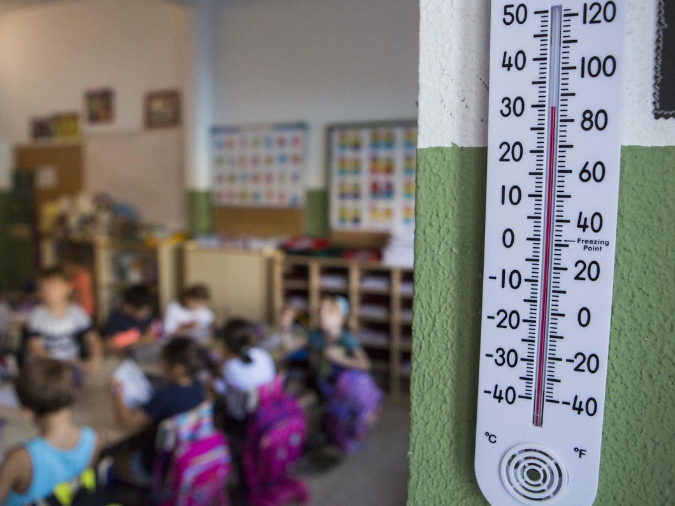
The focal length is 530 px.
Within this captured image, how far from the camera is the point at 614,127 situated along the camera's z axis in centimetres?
69

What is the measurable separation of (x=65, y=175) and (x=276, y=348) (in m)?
4.43

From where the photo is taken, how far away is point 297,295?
4.98 m

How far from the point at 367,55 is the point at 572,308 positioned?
4.32 metres

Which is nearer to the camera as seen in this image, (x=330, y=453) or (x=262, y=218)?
(x=330, y=453)

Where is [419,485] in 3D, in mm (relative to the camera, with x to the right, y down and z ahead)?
(129, 365, 839)

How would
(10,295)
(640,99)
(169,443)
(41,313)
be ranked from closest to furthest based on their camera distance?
1. (640,99)
2. (169,443)
3. (41,313)
4. (10,295)

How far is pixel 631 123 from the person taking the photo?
0.70 metres

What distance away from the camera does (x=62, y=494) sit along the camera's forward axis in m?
1.58

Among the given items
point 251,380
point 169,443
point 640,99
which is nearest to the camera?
point 640,99

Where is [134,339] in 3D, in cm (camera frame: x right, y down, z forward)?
(-125, 54, 330)

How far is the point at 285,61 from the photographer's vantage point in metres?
5.04

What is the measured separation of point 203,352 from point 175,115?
349 centimetres

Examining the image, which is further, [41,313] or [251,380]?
[41,313]

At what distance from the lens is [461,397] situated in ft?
2.65

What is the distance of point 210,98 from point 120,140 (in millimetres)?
1324

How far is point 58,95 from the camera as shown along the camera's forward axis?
20.9ft

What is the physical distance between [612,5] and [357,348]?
9.40ft

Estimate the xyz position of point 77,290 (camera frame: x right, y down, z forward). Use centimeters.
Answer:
(-233, 34, 480)

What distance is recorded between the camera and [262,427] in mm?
2521

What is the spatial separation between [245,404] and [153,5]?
4.71 meters

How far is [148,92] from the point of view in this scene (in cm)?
573

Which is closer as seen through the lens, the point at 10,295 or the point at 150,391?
the point at 150,391
